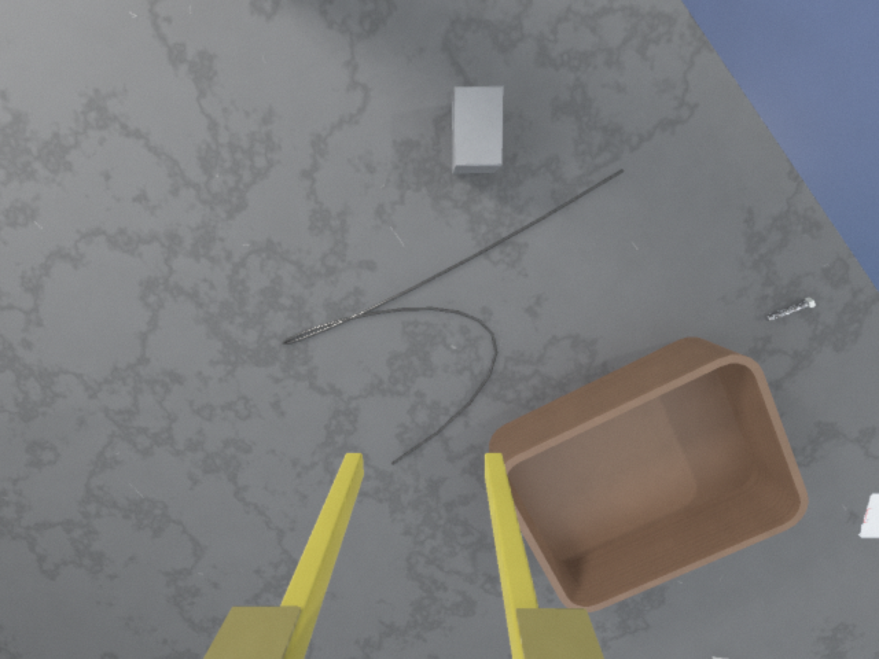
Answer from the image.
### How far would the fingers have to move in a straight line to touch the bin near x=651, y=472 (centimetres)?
about 34.9cm

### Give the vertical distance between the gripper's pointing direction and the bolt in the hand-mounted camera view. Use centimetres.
up by 2.1cm

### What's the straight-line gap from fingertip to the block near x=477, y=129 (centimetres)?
about 24.9cm

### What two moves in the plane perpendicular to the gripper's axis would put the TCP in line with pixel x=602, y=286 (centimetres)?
right by 15.4cm; up by 4.2cm

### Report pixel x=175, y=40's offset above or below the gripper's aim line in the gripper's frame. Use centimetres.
up by 24.1cm

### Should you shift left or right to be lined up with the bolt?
right

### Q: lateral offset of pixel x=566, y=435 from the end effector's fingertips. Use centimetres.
right by 11.3cm

